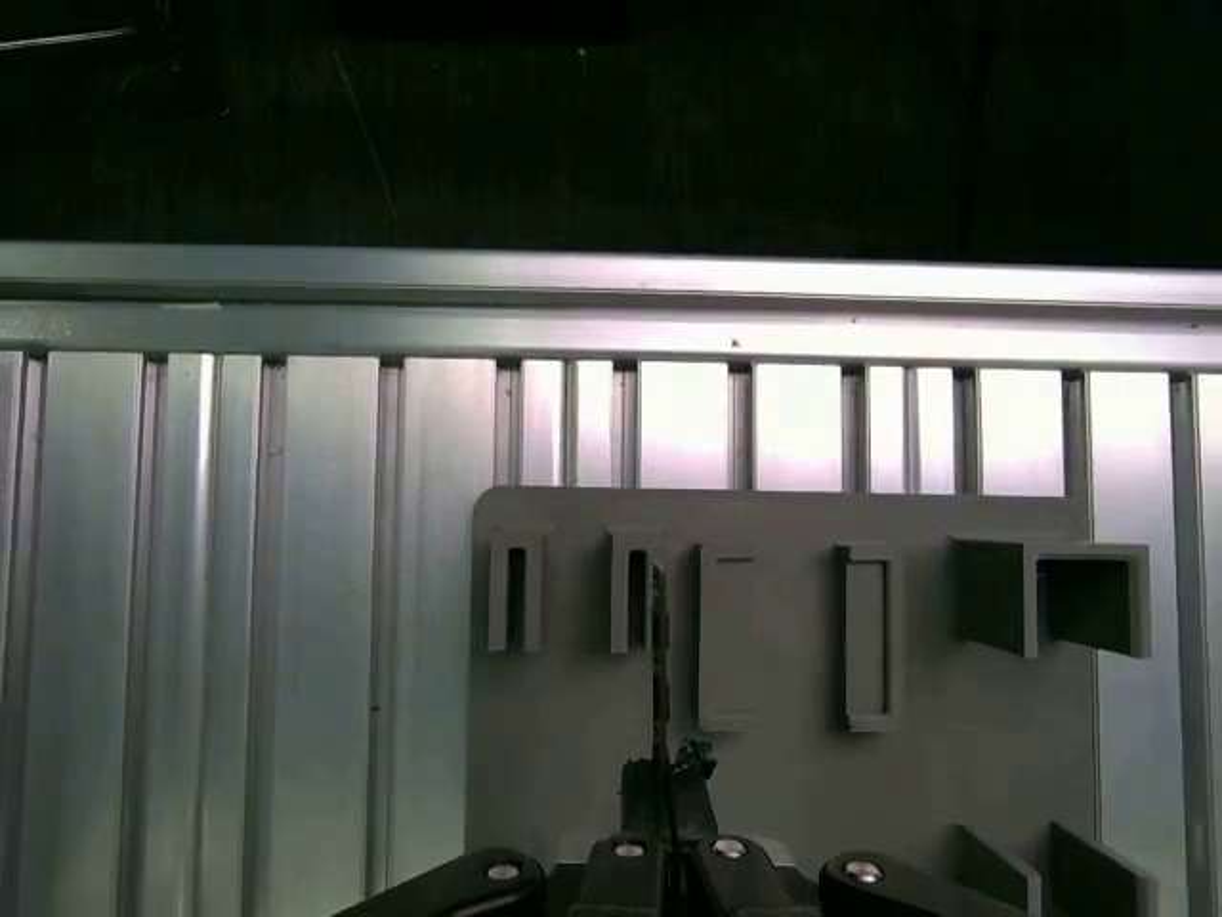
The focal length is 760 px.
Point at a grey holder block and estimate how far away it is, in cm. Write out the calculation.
Position in the image: (871, 572)
Edges: (869, 545), (869, 730)
Apparent size = 730 - 545 = 185 px
True size ~ 5.8 cm
Depth = focal length * true size / apparent size = 760 * 5.8 / 185 = 23.8 cm
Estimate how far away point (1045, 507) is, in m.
0.257
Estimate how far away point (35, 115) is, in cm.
101.6
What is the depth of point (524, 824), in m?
0.241
